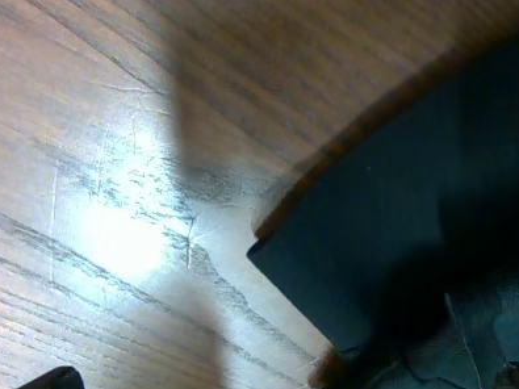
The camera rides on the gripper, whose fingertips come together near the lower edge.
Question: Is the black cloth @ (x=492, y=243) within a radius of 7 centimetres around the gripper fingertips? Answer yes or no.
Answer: No

